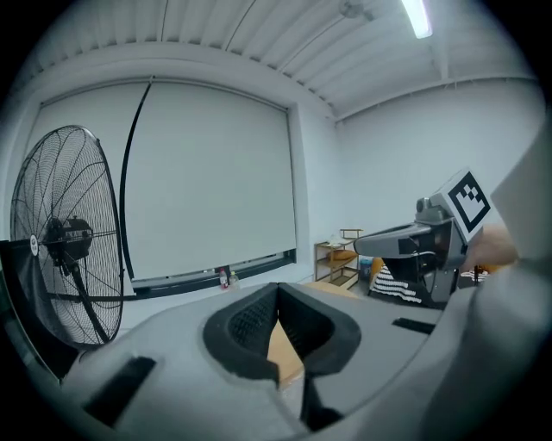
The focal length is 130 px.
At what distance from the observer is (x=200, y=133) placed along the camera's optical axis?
1.007 metres

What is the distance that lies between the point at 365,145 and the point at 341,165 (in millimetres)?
545

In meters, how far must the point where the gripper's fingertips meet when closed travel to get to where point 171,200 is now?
1.206

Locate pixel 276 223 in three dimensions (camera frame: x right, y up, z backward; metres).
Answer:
(0.000, -0.037, -1.514)

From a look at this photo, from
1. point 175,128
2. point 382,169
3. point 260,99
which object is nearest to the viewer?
point 175,128

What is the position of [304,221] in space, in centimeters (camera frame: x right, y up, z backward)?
(34.8, -1.8, -157.1)

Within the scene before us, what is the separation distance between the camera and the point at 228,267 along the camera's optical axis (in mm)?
1185

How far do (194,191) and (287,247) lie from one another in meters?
1.204

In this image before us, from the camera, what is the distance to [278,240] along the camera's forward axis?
1532 mm

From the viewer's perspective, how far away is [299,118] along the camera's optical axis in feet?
4.805

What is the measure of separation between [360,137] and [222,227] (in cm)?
249.4

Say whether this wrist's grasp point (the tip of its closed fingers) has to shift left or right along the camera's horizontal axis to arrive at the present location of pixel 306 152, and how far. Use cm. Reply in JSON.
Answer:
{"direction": "right", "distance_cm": 37.1}

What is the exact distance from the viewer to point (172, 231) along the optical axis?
2.981 feet

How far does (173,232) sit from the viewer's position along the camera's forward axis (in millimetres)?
917

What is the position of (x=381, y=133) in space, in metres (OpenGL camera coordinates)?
(1.642, 1.368, -1.474)

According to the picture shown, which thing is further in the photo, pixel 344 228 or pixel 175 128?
pixel 344 228

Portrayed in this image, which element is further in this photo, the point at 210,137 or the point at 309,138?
the point at 309,138

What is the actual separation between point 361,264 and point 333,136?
2.181 m

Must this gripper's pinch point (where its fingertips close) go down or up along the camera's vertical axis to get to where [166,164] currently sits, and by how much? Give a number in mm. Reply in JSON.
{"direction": "up", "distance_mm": 532}

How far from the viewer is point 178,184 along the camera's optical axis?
0.931m

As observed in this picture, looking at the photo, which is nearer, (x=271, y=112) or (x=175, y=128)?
(x=175, y=128)

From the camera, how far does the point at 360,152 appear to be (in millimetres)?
1816

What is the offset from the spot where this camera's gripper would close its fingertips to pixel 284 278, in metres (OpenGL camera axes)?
(0.077, -0.591, -1.252)

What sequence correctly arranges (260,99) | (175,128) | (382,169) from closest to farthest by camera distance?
(175,128) < (260,99) < (382,169)

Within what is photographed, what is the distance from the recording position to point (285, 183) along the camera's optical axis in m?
1.590

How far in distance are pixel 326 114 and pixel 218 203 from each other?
2.298 meters

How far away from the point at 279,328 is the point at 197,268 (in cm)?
85.5
